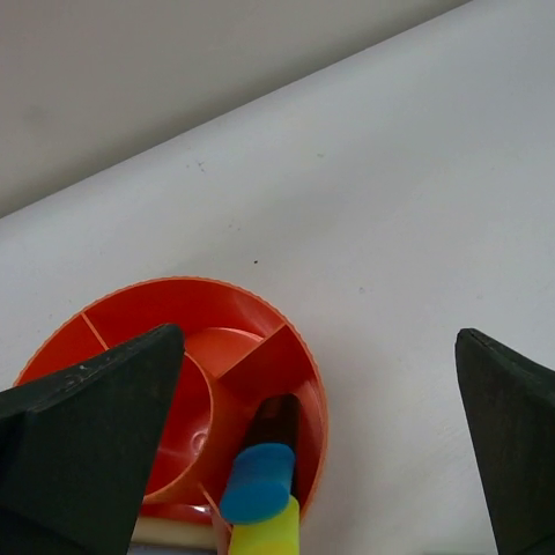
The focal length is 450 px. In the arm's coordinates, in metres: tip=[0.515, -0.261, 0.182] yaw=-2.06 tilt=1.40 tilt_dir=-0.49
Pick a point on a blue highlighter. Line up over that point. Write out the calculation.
Blue highlighter: at (257, 494)
Where the gripper would land: (322, 399)
Error right in the image ~ -0.024 m
Error up in the image ~ -0.043 m
Image right, in the arm's axes = (cos(yaw), sin(yaw)) = (cos(-2.06), sin(-2.06)) = (-0.470, -0.883)
Image up, in the arm's axes = (-sin(yaw), cos(yaw)) = (0.883, -0.470)
Move = error right * image right + error up * image up = -0.024 * (-0.470, -0.883) + (-0.043) * (0.883, -0.470) = (-0.027, 0.041) m
Target = tip + move = (0.515, -0.261) + (-0.027, 0.041) = (0.488, -0.220) m
Distance to move = sqrt((-0.027)**2 + 0.041**2) = 0.049 m
Lined up before moving (within 0.02 m)? 0.049 >= 0.02, so no
